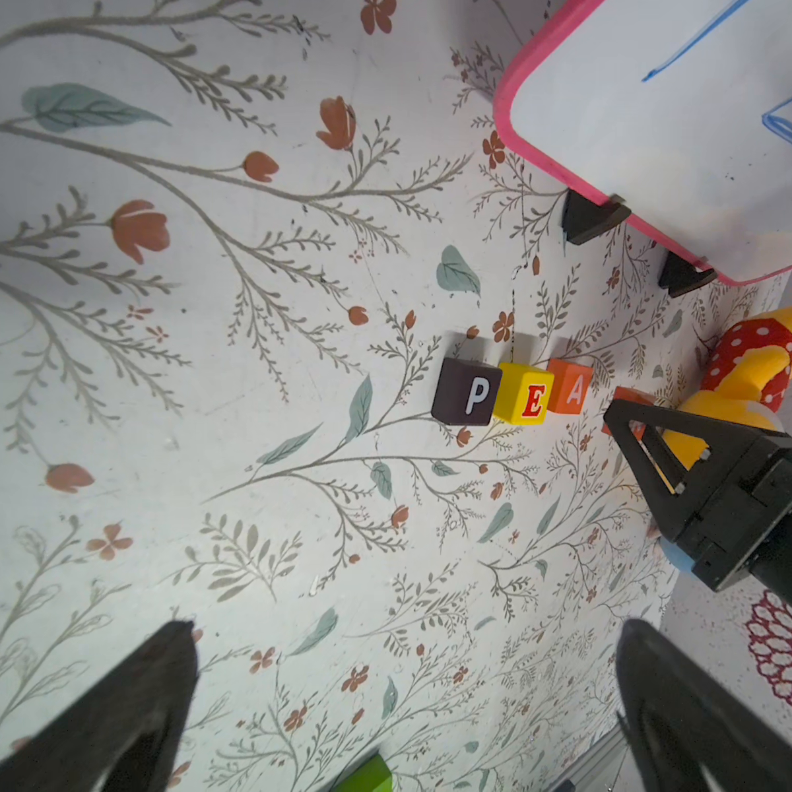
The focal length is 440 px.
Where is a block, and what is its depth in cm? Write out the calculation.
Location: (468, 386)
Opposite edges: (458, 425), (474, 362)
Size in pixels = √((474 − 458)² + (425 − 362)²) = 65 px
Actual size ≈ 3.0 cm
Distance from the camera = focal length × actual size / size in pixels = 440 × 3.0 / 65 = 20.3 cm
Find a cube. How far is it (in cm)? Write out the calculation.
Location: (573, 377)
Opposite edges: (563, 414), (572, 363)
Size in pixels = √((572 − 563)² + (414 − 363)²) = 52 px
Actual size ≈ 3.0 cm
Distance from the camera = focal length × actual size / size in pixels = 440 × 3.0 / 52 = 25.4 cm
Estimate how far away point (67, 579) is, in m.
0.145
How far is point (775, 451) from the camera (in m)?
0.204
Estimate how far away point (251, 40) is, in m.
0.134
